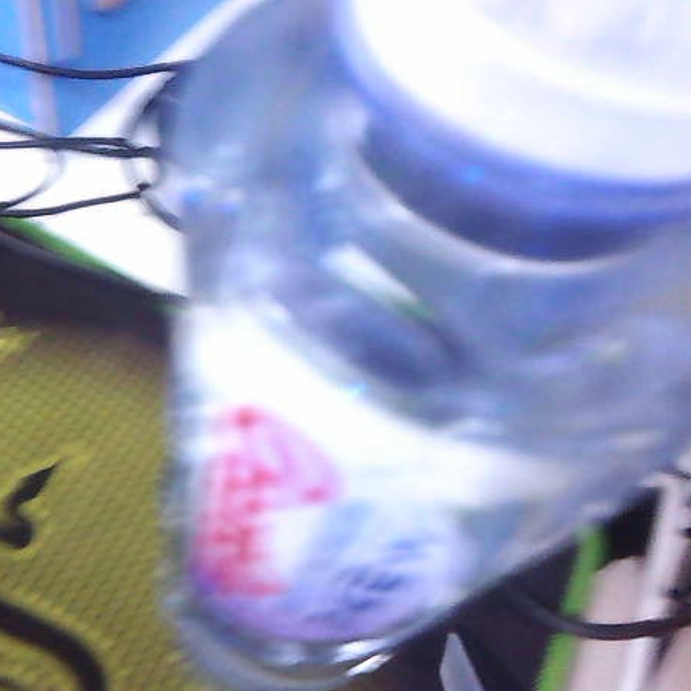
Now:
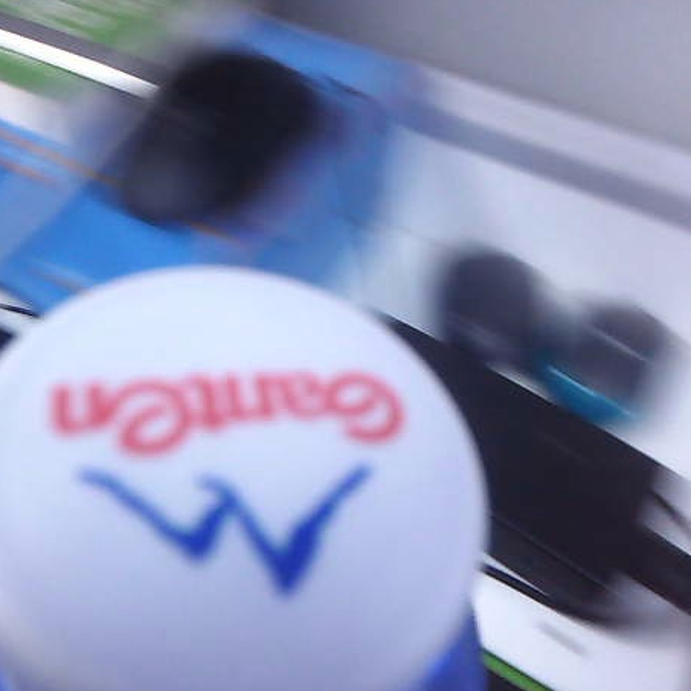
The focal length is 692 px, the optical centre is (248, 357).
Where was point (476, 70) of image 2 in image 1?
out of view
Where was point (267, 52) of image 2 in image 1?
out of view
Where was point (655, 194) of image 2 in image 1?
out of view
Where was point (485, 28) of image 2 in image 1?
out of view
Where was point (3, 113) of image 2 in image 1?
out of view
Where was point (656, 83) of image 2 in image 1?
out of view
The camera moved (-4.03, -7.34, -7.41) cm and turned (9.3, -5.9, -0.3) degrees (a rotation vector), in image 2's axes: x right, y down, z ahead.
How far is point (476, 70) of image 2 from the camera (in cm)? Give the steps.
Match in image 1: out of view, so can't triangulate
Depth by eye: about 40.4 cm
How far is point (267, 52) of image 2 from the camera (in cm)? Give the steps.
Match in image 1: out of view, so can't triangulate
Depth by eye: about 36.6 cm
